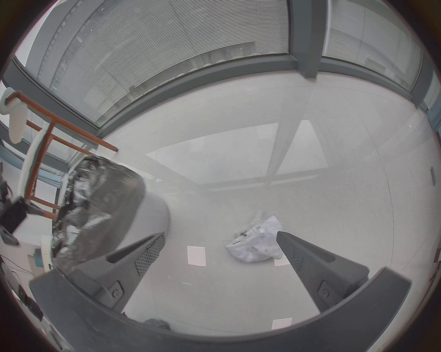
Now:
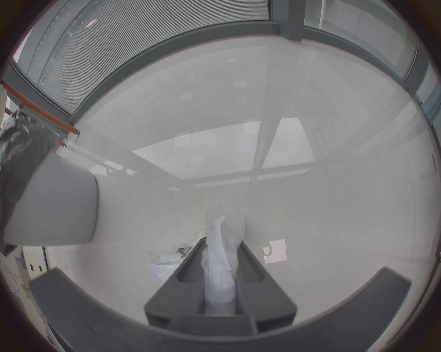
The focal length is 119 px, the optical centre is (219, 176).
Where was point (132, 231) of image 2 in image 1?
[209, 235]
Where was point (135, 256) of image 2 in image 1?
[210, 250]
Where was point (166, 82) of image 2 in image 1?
[217, 124]
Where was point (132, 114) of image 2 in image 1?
[192, 150]
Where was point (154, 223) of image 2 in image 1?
[226, 229]
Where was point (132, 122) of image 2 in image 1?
[195, 157]
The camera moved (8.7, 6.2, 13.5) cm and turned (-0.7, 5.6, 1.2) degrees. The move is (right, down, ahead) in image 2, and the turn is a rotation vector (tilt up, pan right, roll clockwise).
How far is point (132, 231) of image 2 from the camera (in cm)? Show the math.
Same point in image 1: (209, 235)
Lens distortion: too large to triangulate
Depth ~ 15.5 cm
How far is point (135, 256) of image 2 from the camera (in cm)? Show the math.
Same point in image 1: (210, 250)
Lens distortion: too large to triangulate
Depth ~ 14.3 cm
